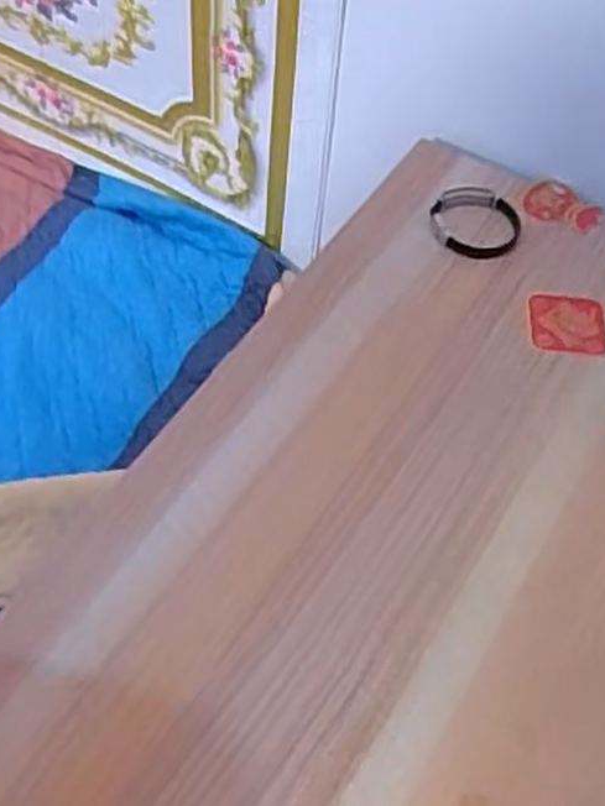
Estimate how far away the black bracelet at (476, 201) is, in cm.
75.4
